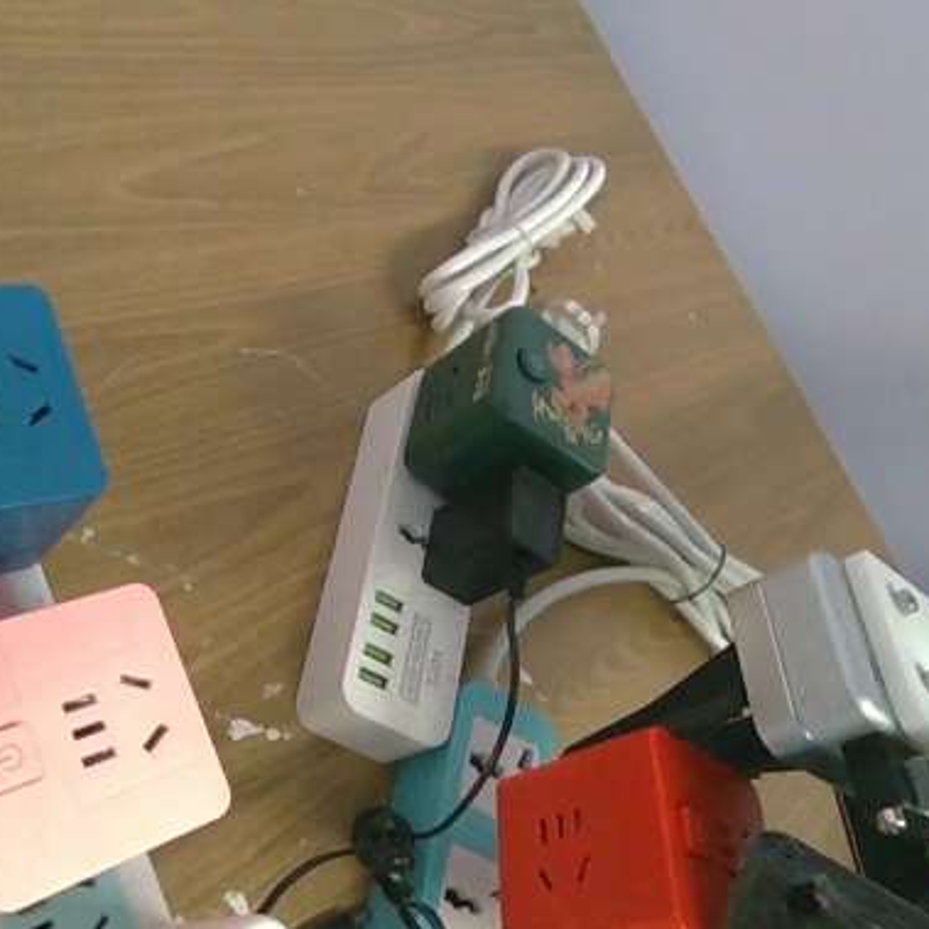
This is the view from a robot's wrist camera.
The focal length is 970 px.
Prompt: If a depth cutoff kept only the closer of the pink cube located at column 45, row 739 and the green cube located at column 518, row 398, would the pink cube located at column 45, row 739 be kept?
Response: yes

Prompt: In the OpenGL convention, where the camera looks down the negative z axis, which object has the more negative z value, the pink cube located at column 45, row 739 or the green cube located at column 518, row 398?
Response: the green cube

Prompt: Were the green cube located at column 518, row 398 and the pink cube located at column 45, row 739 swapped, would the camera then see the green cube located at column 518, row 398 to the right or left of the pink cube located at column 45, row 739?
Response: left

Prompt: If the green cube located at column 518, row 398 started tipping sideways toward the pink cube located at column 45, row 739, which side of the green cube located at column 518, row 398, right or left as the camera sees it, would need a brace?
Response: left

